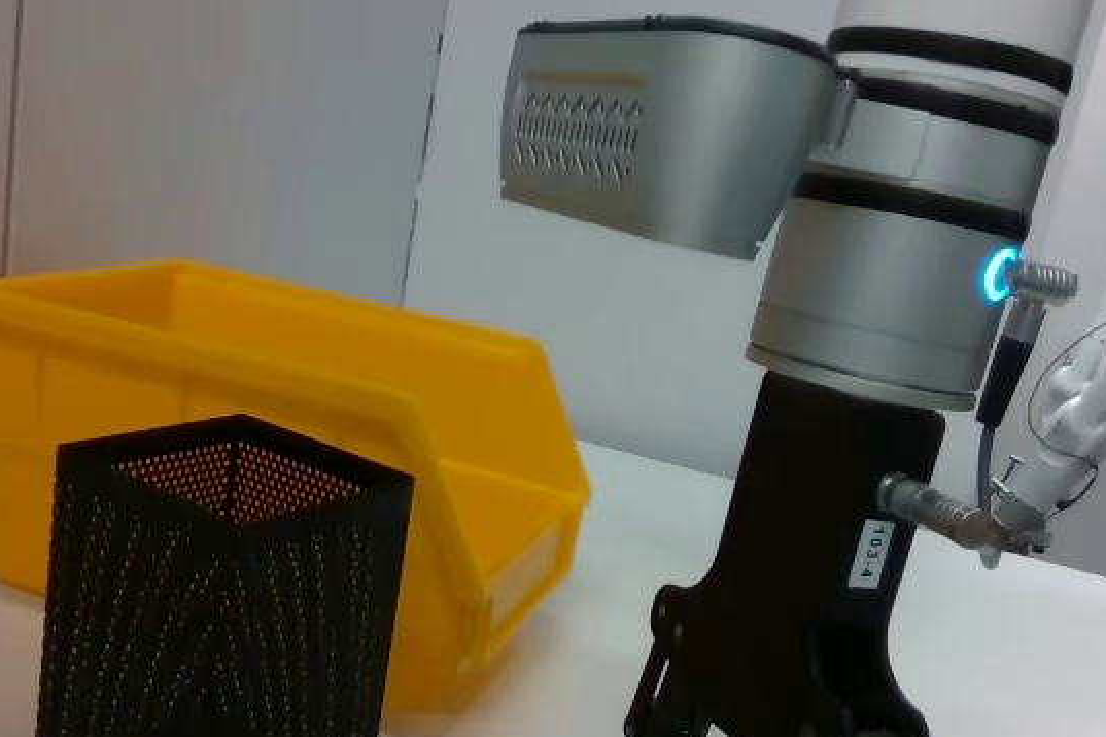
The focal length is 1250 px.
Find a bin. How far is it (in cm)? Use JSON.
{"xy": [108, 351], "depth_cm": 44.6}
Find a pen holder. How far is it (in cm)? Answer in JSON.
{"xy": [225, 550], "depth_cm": 30.4}
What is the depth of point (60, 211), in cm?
54.6
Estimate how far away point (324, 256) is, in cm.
77.2
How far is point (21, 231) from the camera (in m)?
0.528
